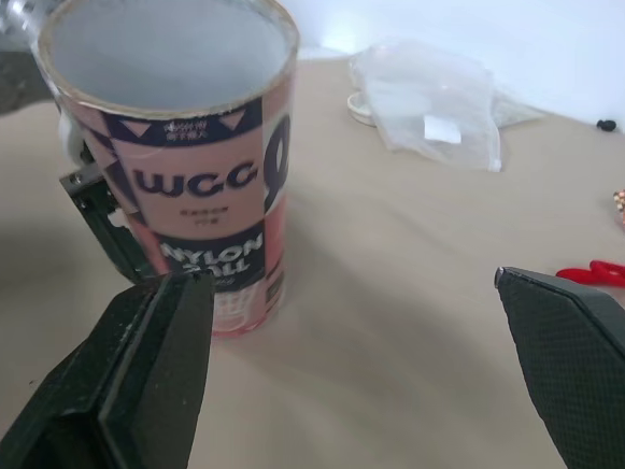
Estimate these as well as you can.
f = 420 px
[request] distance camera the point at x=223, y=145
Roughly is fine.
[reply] 0.12m
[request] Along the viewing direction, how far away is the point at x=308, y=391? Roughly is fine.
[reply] 0.19m
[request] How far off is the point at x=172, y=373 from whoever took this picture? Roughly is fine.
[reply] 0.07m
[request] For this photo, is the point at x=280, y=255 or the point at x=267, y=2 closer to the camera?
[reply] the point at x=267, y=2
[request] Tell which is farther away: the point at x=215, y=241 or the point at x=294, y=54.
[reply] the point at x=215, y=241
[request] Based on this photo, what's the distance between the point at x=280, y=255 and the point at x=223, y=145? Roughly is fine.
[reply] 0.08m
